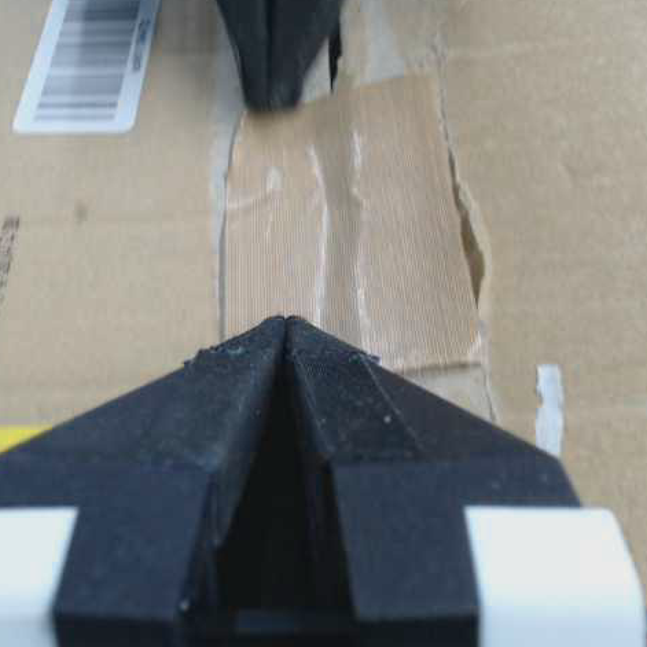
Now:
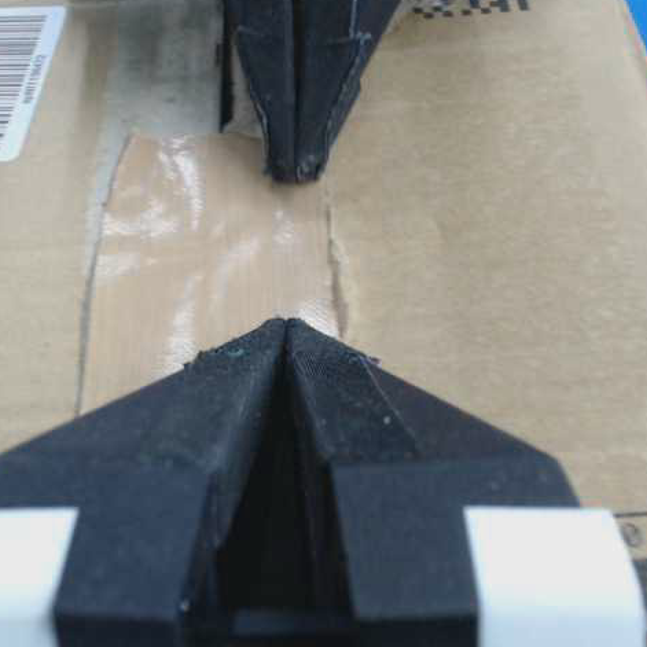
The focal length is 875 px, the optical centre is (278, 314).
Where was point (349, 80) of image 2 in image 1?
moved
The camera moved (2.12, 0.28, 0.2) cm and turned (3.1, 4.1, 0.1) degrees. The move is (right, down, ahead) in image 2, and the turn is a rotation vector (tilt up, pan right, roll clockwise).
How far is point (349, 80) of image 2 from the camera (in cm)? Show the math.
Same point in image 1: it moved, so can't triangulate
Depth: about 14.0 cm
